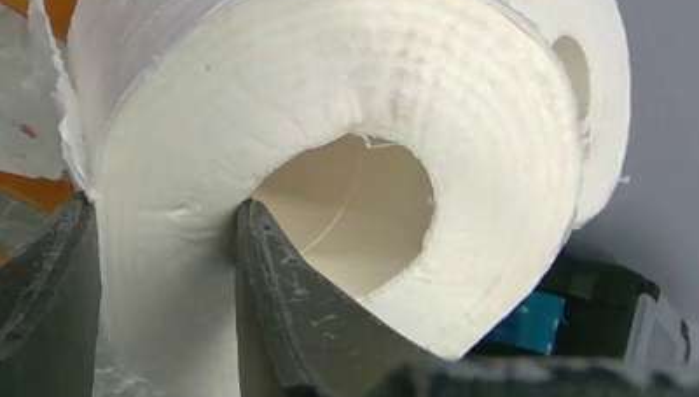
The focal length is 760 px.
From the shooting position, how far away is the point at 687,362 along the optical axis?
966 millimetres

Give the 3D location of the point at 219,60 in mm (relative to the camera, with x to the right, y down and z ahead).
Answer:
(-22, -23, 124)

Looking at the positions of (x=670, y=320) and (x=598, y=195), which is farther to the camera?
(x=670, y=320)

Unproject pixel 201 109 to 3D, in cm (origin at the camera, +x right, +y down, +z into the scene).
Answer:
(-2.6, -1.5, 12.8)

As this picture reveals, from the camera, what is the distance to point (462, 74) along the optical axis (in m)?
0.139

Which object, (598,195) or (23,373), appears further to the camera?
(598,195)

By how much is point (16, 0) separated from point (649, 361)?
0.789 metres

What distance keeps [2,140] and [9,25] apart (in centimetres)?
8.7

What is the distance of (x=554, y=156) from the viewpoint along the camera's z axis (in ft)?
0.512

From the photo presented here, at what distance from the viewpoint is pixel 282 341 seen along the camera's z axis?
0.080 metres

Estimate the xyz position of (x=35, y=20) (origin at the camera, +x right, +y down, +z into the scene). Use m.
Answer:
(-0.106, -0.060, 0.237)

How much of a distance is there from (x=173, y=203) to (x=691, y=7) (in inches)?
21.58

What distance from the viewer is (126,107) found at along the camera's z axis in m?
0.124

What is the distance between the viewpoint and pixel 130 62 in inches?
5.08

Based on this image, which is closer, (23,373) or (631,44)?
(23,373)

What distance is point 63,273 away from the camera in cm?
9.6

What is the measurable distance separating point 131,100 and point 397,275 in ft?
0.223

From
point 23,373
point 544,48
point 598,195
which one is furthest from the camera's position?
point 598,195

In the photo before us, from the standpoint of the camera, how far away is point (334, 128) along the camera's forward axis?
5.39 inches

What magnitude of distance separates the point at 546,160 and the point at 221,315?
71mm

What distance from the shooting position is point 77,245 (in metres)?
0.107

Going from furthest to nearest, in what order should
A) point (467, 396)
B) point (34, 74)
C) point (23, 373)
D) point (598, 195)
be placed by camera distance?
point (598, 195) > point (34, 74) > point (23, 373) > point (467, 396)

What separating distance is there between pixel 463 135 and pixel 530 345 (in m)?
0.744
